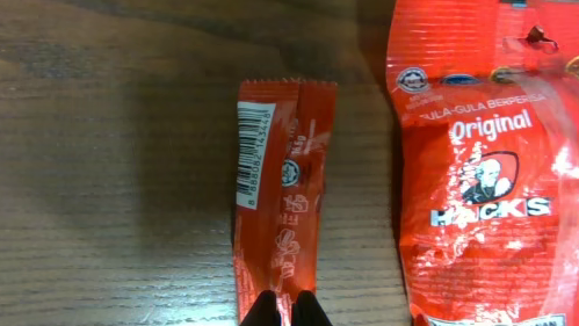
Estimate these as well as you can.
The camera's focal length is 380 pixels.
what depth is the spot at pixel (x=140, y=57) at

11.8 cm

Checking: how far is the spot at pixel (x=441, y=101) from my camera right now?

11.2 cm

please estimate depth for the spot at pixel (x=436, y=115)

11.1 cm

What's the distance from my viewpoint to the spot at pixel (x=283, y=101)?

11.5 cm

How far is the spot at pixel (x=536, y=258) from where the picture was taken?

11.3 cm

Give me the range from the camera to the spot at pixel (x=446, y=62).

11.7 cm

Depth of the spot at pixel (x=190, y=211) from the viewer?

12.4 cm

